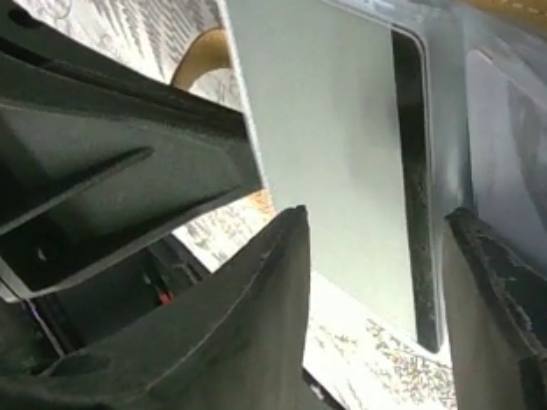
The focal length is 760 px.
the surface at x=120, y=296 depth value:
494 mm.
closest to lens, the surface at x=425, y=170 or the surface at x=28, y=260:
The surface at x=425, y=170.
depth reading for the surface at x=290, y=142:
175 mm.
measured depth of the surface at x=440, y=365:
208 mm.
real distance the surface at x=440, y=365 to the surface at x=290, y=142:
79 mm.
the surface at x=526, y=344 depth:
79 mm.
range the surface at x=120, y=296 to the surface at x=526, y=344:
434 mm.
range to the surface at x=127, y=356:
80 mm.
